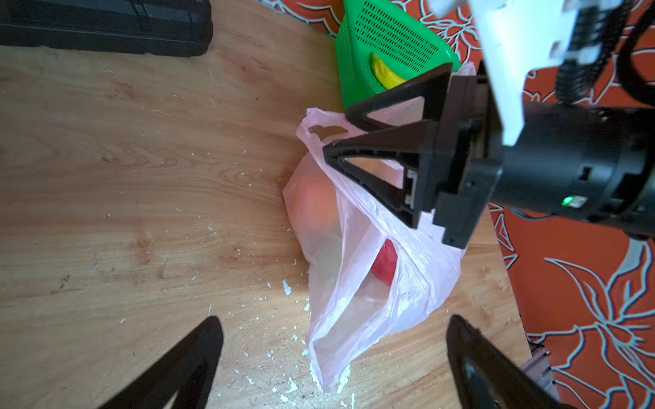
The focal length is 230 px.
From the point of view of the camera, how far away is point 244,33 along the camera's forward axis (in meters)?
0.40

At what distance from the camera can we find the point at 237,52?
37.6 centimetres

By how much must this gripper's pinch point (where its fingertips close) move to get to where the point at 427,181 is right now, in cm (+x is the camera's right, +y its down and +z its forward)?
(5.2, -5.9, 2.9)

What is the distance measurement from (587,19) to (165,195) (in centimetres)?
35.3

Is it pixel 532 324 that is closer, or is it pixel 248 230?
pixel 248 230

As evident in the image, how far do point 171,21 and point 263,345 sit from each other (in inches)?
14.91

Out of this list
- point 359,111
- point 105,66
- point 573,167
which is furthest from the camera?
point 105,66

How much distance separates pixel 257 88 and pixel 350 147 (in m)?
0.30

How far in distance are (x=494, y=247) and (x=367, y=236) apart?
1.949ft

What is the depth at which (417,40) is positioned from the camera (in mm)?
564

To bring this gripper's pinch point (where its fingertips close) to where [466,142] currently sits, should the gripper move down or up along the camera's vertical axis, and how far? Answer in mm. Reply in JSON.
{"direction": "up", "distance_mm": 77}

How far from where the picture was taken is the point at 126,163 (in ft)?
0.85

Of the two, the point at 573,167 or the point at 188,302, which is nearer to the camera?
the point at 573,167

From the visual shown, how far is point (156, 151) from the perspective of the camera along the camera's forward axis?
0.28 metres

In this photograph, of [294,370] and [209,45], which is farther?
[209,45]

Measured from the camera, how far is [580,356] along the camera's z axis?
565mm

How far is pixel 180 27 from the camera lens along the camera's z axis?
11.10 inches

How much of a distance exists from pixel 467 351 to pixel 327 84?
0.47 meters

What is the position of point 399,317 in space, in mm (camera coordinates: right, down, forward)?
(60, 102, 207)

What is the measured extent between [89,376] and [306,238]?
8.99 inches

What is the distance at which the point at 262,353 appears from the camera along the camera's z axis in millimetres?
276

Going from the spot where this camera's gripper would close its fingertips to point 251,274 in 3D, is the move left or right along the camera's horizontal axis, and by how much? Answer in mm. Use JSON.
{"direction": "left", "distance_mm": 104}

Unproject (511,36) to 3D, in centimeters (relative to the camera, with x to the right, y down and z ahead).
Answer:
(6.8, -5.7, 8.8)

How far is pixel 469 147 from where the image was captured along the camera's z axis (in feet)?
0.37

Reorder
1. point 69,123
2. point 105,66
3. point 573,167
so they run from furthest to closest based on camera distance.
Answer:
point 105,66 > point 69,123 > point 573,167

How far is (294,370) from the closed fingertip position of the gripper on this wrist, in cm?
25.2

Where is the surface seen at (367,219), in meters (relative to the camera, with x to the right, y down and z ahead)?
(0.032, 0.020, 0.214)
